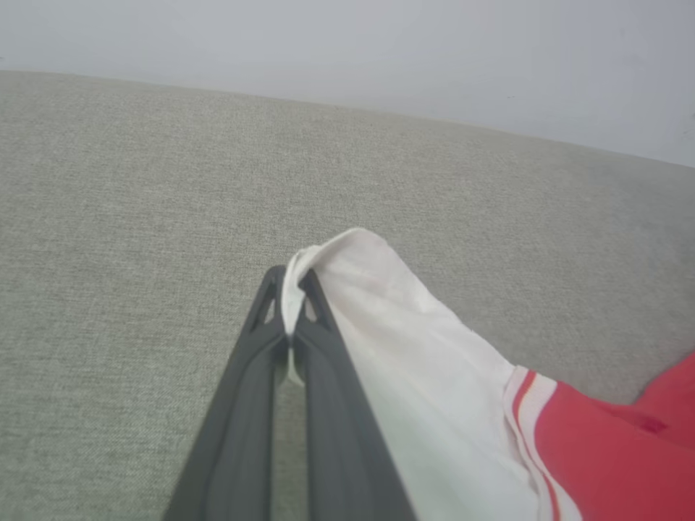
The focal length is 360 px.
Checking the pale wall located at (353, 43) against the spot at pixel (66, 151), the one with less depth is the spot at pixel (66, 151).
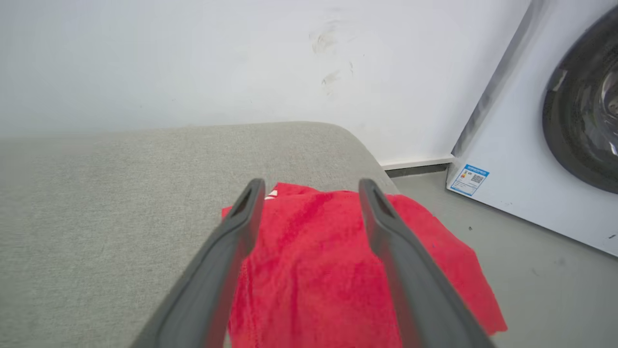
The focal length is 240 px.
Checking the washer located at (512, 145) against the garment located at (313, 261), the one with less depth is the garment.
